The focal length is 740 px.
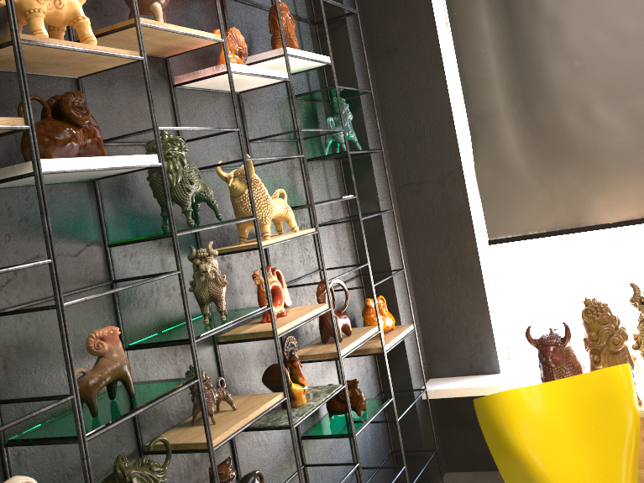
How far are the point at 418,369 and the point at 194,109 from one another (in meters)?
2.17

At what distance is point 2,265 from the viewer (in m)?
2.10

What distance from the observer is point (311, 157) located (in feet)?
12.8

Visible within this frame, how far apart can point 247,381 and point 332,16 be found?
2163mm

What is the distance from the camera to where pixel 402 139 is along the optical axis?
4.40 metres

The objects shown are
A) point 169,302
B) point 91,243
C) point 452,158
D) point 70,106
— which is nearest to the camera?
point 70,106

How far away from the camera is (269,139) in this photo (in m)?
3.50

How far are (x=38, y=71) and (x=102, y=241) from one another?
1.86 feet

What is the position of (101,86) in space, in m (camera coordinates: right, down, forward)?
(-0.75, -0.52, 2.52)

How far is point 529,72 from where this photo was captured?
13.2ft

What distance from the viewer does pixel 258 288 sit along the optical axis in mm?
3025

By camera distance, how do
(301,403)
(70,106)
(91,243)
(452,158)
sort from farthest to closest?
1. (452,158)
2. (301,403)
3. (91,243)
4. (70,106)

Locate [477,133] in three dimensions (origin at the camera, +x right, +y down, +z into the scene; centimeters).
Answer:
(90, -62, 421)

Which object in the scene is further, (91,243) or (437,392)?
(437,392)

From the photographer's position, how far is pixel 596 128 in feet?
12.8

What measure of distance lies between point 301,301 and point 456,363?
1.30 meters

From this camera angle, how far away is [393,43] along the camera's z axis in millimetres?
4338

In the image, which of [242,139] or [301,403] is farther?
[301,403]

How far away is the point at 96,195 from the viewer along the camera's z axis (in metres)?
2.44

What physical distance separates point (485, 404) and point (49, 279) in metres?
1.68

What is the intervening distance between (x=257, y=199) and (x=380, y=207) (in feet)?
4.60

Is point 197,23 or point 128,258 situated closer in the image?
point 128,258

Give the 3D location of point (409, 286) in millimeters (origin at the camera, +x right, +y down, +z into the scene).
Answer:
(520, 263, 4446)
